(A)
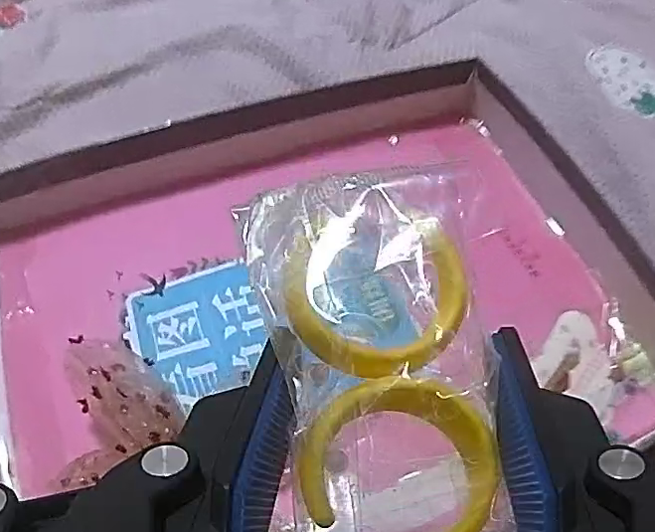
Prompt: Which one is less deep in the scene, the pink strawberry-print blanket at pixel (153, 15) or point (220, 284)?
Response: point (220, 284)

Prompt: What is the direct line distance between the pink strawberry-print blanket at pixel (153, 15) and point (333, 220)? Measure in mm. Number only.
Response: 340

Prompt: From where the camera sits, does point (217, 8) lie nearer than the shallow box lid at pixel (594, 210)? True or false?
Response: false

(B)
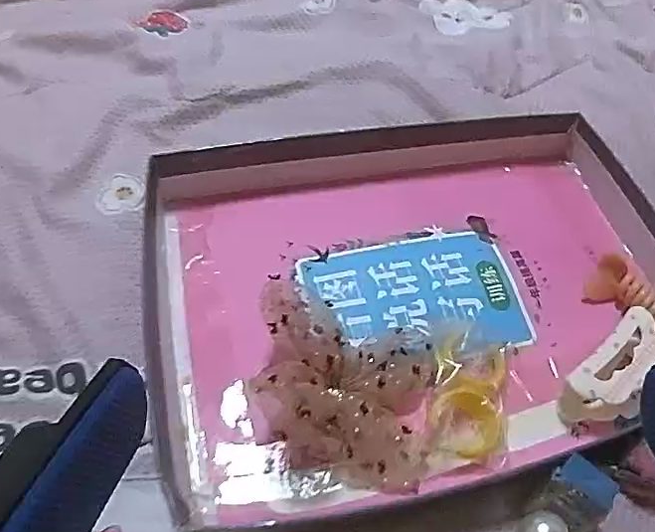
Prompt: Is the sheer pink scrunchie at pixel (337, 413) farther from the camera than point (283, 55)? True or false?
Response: false

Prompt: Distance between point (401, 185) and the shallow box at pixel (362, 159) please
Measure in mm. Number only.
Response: 31

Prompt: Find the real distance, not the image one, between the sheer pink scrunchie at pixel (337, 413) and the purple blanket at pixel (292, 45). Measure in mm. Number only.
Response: 331

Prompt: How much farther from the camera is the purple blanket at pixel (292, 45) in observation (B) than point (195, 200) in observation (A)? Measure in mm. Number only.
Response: 176

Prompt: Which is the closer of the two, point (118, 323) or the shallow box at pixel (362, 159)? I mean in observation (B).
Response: point (118, 323)

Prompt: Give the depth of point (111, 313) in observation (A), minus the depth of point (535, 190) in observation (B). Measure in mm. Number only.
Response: -135

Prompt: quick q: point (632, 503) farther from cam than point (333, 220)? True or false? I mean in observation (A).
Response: false

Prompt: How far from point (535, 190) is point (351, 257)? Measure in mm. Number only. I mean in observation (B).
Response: 146

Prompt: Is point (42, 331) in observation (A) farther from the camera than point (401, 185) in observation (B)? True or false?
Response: false

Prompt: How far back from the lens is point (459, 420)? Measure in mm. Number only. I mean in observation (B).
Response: 289

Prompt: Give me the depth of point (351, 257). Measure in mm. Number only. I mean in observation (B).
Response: 364

